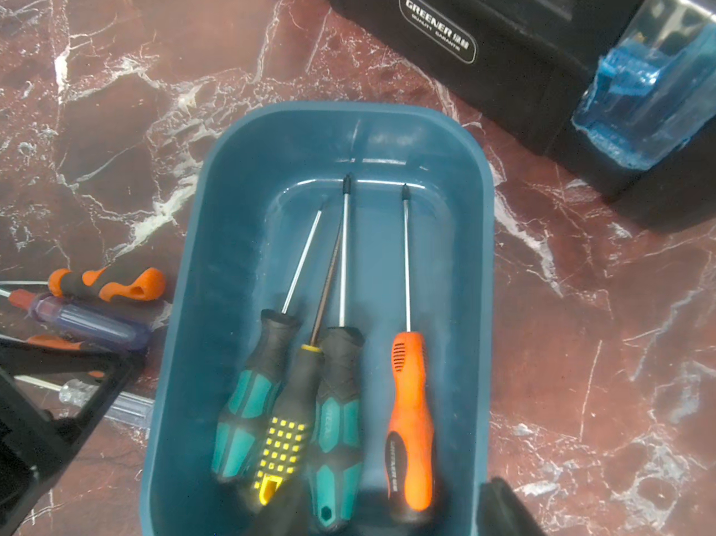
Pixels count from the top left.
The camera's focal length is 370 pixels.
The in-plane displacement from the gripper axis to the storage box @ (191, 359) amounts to 4.4 in to the left and 1.5 in down.
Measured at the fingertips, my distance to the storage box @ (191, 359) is 6.2 in.
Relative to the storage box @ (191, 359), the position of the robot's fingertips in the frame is lower.
